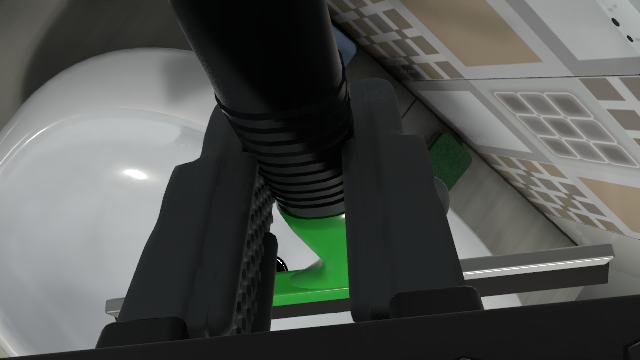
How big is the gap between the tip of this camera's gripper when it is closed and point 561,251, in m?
0.145

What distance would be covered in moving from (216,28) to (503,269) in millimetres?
197

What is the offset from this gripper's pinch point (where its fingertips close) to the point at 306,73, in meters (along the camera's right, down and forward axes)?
(0.000, -0.006, -0.059)

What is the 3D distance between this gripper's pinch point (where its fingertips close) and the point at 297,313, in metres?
0.137

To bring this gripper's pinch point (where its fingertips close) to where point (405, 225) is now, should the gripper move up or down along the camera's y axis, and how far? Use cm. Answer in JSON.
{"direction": "down", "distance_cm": 1.9}

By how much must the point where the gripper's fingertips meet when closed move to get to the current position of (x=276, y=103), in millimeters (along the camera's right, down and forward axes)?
(-5, -2, -53)

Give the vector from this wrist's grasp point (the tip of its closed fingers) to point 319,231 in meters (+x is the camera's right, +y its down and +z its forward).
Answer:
(0.002, 0.026, 0.016)

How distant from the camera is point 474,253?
525 mm

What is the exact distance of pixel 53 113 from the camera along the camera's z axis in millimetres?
393

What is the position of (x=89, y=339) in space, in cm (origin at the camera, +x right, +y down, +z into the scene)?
(-18.4, 12.7, 47.1)

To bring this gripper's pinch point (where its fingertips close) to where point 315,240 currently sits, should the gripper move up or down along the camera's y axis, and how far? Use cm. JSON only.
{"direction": "down", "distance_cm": 3.0}

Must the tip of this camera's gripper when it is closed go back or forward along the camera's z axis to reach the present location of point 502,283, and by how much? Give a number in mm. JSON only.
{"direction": "forward", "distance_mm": 106}

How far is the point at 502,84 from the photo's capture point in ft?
1.550

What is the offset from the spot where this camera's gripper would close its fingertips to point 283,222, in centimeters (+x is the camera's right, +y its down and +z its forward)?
(-3.3, 5.3, 42.6)

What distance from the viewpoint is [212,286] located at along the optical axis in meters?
0.091

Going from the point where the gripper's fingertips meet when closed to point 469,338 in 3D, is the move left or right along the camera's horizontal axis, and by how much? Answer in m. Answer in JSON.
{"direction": "right", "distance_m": 0.019}

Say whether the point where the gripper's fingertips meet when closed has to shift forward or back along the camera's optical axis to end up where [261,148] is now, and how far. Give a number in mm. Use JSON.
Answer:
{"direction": "back", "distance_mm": 35}

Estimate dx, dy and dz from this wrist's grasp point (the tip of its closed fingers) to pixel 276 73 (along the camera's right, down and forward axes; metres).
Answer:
(-0.004, -0.005, -0.061)
